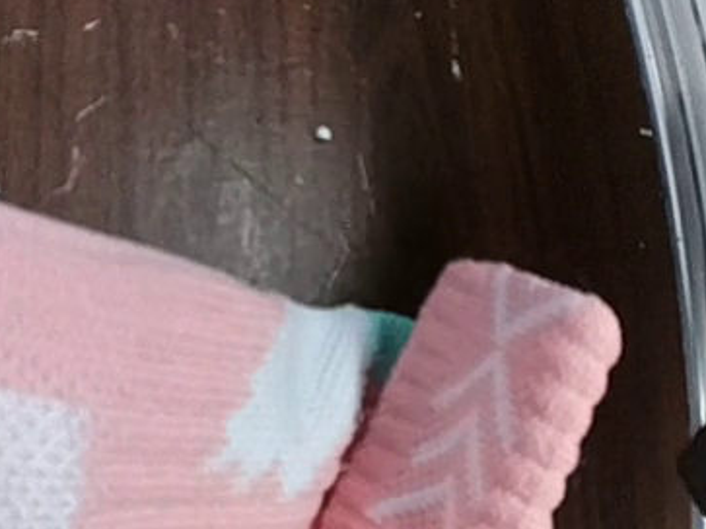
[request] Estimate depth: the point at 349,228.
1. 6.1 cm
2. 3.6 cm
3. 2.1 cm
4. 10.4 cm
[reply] 4
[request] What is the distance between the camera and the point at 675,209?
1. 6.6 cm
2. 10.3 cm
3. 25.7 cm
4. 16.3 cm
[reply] 4
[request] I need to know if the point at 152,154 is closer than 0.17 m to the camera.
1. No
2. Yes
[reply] 2
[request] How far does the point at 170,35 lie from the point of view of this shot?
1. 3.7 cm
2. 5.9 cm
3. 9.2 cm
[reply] 3
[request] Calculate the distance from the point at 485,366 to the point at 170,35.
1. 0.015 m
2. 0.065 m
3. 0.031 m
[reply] 2
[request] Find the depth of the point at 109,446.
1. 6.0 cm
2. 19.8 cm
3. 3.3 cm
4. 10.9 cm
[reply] 1
